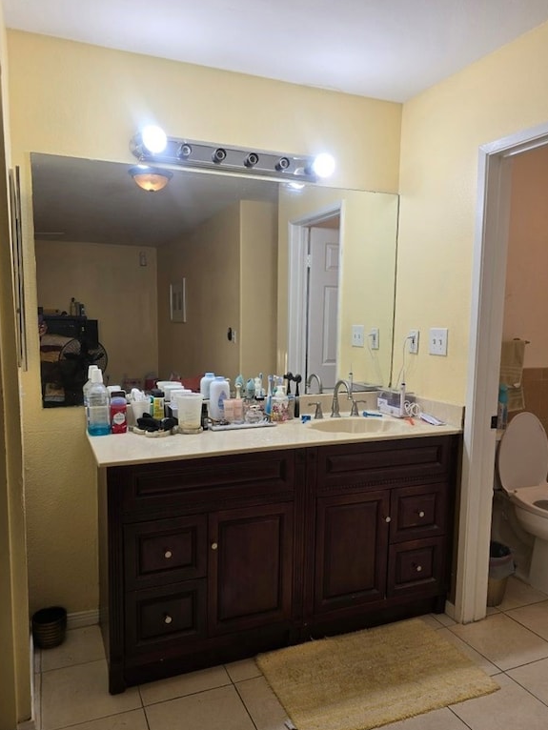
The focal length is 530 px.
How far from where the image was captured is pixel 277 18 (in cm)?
184

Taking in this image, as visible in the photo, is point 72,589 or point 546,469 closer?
point 72,589

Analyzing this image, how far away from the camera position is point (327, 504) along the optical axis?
2067 mm

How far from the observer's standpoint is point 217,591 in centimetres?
191

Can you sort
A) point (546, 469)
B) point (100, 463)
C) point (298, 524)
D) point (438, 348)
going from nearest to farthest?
point (100, 463), point (298, 524), point (438, 348), point (546, 469)

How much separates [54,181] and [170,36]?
0.68 meters

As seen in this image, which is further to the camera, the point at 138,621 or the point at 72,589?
the point at 72,589

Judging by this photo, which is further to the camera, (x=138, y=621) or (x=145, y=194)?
(x=145, y=194)

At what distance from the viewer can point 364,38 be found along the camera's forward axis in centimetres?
197

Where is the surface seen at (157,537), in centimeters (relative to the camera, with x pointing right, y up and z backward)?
(-40, -59, -180)

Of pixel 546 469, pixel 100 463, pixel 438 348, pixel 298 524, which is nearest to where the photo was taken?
pixel 100 463

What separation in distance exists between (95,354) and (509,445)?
207 cm

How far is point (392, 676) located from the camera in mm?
1921

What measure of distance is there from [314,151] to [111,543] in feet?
6.09

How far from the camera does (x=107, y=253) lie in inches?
87.5

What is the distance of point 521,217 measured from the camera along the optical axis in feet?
9.22

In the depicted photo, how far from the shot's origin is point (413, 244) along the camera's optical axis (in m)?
2.56

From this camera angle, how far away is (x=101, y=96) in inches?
81.1

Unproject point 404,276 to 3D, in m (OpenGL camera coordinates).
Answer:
(0.64, 0.43, -2.61)

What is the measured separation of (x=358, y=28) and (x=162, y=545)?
6.34 feet

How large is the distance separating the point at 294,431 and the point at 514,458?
51.1 inches

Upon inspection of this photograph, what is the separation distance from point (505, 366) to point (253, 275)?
1.40 metres

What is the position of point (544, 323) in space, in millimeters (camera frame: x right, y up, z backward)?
(1506, 230, -2971)
